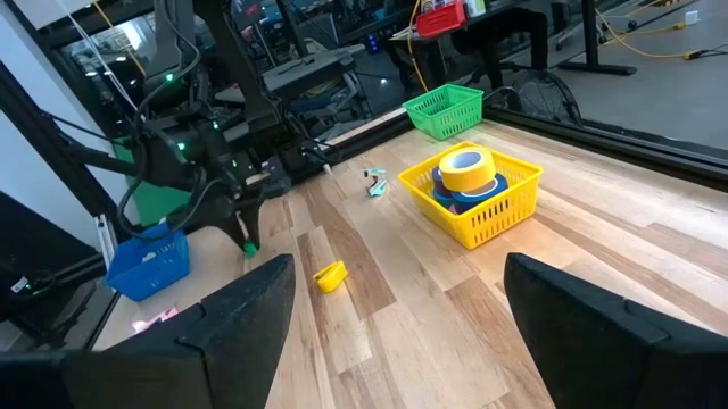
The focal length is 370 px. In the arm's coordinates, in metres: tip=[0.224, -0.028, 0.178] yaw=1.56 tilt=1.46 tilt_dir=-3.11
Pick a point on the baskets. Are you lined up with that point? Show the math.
Baskets: at (478, 203)
Where the gripper would land if it went straight down: below the image
Offset right in the image ≈ 0.056 m
Offset up in the image ≈ 0.262 m
Image right, in the arm's axes = (cos(yaw), sin(yaw)) = (cos(1.56), sin(1.56)) = (0.011, 1.000)
Image up, in the arm's axes = (-sin(yaw), cos(yaw)) = (-1.000, 0.011)
Move = offset right · image right + offset up · image up = 0.056 · (0.011, 1.000) + 0.262 · (-1.000, 0.011) = (-0.261, 0.059) m
Target = tip + move = (0.224, -0.028) + (-0.261, 0.059) = (-0.037, 0.031) m
Distance to move = √((-0.261)² + 0.059²) = 0.268 m
Lined up (within 0.02 m)? 0.268 ≥ 0.02, so no
